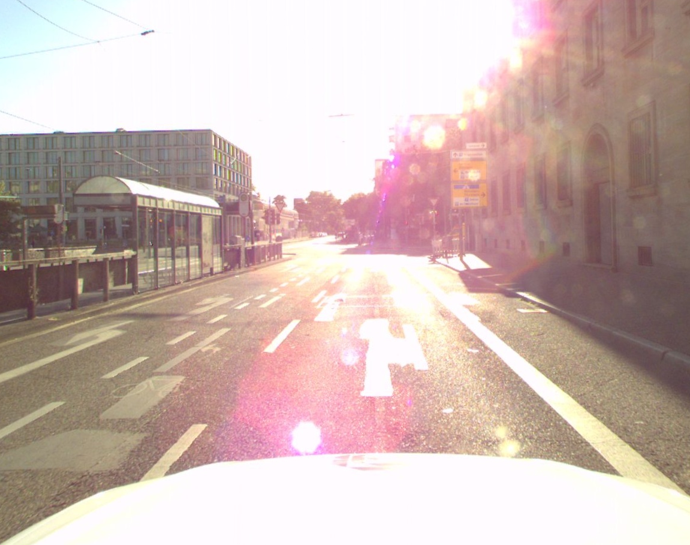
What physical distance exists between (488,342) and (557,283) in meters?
8.10

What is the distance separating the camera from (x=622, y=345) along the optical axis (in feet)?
25.8

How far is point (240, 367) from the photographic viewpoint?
22.8 ft

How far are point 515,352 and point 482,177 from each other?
25332 mm

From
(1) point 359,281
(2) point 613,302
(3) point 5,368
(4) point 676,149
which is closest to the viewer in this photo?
(3) point 5,368

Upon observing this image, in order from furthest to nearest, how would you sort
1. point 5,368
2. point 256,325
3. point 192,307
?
point 192,307 → point 256,325 → point 5,368

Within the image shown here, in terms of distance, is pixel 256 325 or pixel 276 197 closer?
pixel 256 325

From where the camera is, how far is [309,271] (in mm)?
24516

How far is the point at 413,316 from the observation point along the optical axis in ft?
35.1

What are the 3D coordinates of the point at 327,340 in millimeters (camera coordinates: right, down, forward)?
(-242, 953, 8479)

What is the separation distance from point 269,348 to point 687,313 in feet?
21.9

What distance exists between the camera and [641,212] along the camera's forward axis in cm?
1593

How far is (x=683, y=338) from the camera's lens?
7458 mm

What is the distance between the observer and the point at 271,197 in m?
43.2

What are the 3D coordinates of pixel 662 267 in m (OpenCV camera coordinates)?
(8.31, -0.15, 14.80)

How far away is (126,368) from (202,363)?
0.86 metres

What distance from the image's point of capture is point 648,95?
1510 centimetres

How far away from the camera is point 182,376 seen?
650 centimetres

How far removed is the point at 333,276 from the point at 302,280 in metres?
2.04

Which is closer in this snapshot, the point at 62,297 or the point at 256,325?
the point at 256,325

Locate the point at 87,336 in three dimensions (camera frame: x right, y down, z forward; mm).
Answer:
(-3914, 946, 9168)

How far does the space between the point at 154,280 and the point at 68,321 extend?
8867 mm
